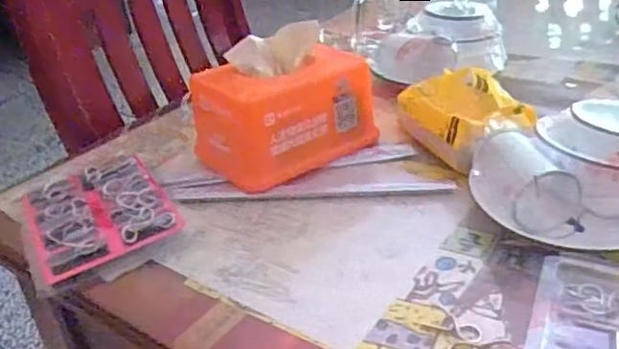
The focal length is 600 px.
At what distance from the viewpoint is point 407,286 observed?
1.388 feet

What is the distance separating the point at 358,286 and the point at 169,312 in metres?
0.136

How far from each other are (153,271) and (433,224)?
0.225 m

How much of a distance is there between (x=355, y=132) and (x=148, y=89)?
0.371 meters

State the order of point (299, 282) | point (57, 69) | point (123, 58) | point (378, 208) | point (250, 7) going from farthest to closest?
point (250, 7)
point (123, 58)
point (57, 69)
point (378, 208)
point (299, 282)

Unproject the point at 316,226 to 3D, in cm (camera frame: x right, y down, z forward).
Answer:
(0.6, 4.4, 49.8)

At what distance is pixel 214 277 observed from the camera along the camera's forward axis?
0.453m

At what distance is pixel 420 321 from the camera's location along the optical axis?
0.394 meters

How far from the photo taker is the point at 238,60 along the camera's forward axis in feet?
1.850

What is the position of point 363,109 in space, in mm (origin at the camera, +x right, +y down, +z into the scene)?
(52, -62, 574)

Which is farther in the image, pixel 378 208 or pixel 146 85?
pixel 146 85

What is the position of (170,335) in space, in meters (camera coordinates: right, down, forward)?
(-0.093, 0.107, 0.397)

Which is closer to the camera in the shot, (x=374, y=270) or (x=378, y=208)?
(x=374, y=270)

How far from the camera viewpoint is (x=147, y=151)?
0.633m

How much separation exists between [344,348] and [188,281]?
136 mm

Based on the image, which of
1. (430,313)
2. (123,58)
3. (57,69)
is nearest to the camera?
(430,313)

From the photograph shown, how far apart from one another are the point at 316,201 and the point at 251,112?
0.097 m

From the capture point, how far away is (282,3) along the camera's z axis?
1139mm

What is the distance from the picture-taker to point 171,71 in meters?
0.852

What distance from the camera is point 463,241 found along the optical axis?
46.3cm

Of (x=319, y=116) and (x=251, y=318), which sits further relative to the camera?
(x=319, y=116)

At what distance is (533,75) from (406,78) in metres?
0.161

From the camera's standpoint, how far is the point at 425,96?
0.580m
